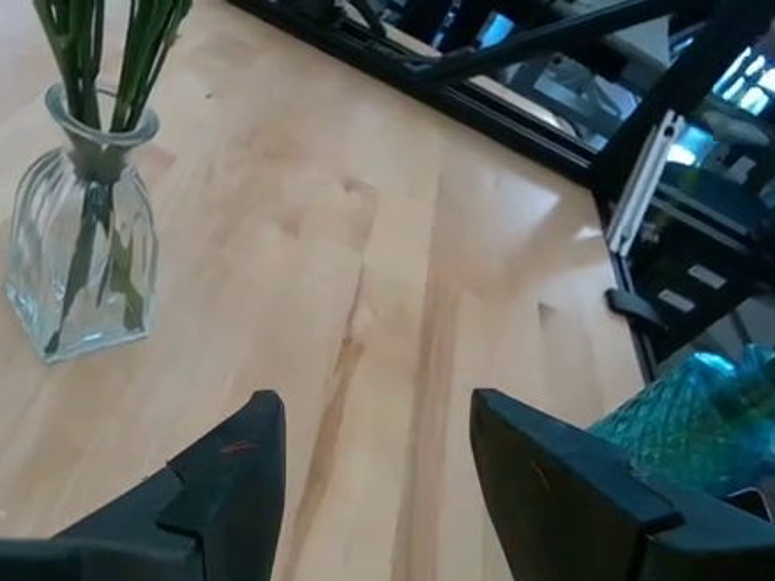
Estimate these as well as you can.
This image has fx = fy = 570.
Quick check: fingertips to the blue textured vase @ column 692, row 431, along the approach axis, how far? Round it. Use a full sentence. Depth-wise, along the approach, the blue textured vase @ column 692, row 431 lies in front of the fingers by 11 centimeters.
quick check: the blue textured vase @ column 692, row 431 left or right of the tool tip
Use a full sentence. To grasp the blue textured vase @ column 692, row 431, the jaws have to slide right.
